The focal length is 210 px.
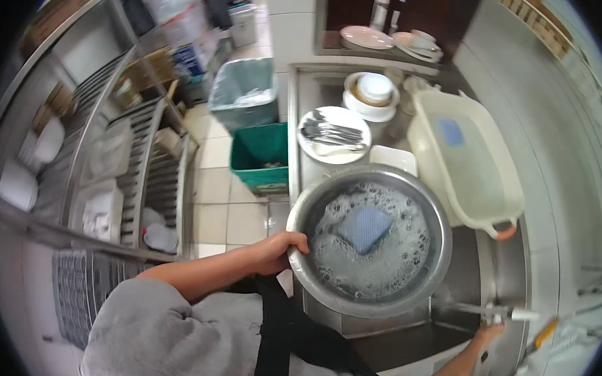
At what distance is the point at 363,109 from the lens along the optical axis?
67.0cm

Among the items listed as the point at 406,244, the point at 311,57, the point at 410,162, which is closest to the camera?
the point at 406,244

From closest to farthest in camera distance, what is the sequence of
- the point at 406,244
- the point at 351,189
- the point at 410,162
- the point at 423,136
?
the point at 406,244 → the point at 351,189 → the point at 423,136 → the point at 410,162

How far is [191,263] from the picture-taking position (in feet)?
0.996

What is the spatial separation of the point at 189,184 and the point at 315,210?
143.7 cm

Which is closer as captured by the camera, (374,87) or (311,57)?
(374,87)

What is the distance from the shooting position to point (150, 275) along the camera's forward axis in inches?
10.91

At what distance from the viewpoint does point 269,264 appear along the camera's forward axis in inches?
13.26

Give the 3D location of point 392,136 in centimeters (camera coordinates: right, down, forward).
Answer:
(40.0, -23.0, 85.6)

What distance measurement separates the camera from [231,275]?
319mm

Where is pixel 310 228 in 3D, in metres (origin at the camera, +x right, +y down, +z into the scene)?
(0.019, 0.083, 0.428)

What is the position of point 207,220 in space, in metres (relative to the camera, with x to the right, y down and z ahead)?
(-0.692, 0.233, 1.457)

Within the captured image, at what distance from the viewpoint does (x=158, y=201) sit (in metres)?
1.186

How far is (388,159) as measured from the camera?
59.9cm

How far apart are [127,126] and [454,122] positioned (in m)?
1.486

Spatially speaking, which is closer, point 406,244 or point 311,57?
point 406,244

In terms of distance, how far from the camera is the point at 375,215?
0.418 m

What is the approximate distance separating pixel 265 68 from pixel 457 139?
3.830 feet

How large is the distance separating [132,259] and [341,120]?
3.617ft

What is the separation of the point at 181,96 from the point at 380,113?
1.626 metres

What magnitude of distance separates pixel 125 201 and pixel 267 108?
87.2 cm

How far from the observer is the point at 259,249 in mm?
331

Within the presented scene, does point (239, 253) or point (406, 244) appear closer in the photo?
point (239, 253)
